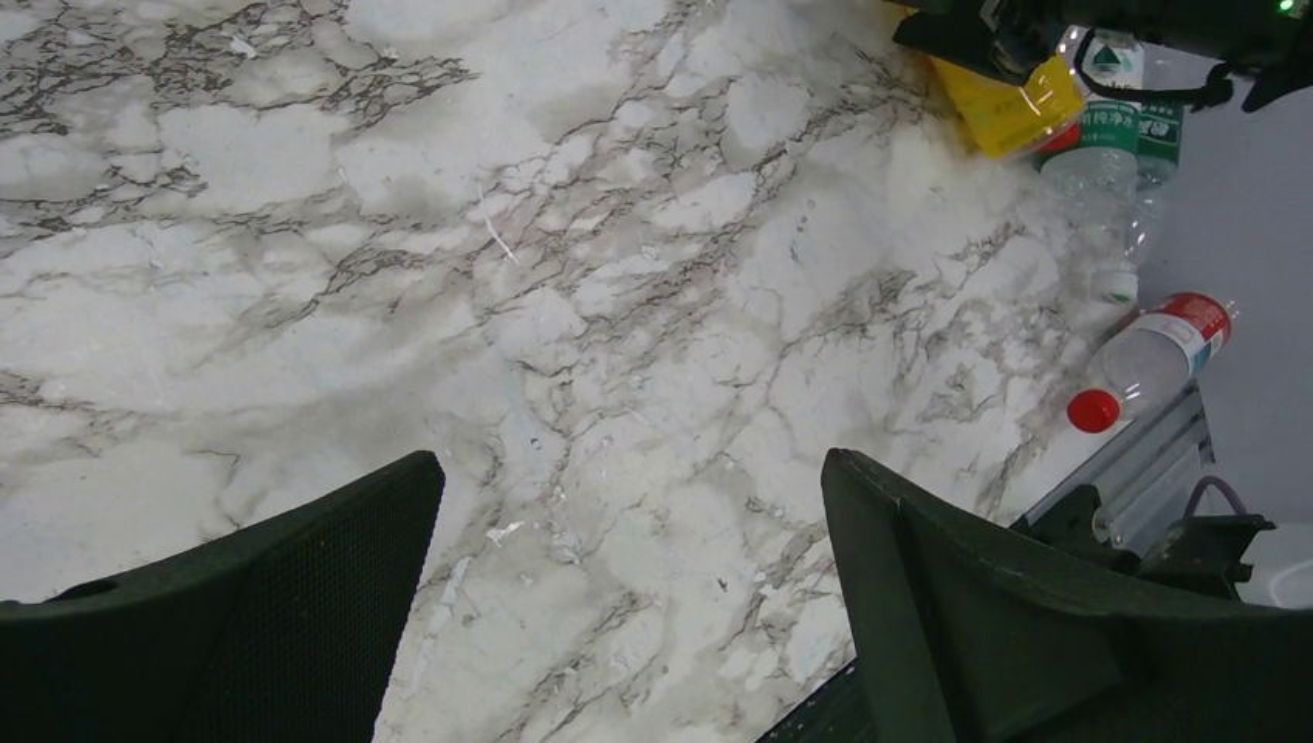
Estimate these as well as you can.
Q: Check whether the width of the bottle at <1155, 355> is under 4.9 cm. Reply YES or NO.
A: NO.
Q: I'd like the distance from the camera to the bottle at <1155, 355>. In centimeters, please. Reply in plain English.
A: Looking through the camera, the bottle at <1155, 355> is about 54.3 cm away.
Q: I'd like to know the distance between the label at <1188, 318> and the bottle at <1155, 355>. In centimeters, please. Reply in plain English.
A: The straight-line distance between the label at <1188, 318> and the bottle at <1155, 355> is 5.2 cm.
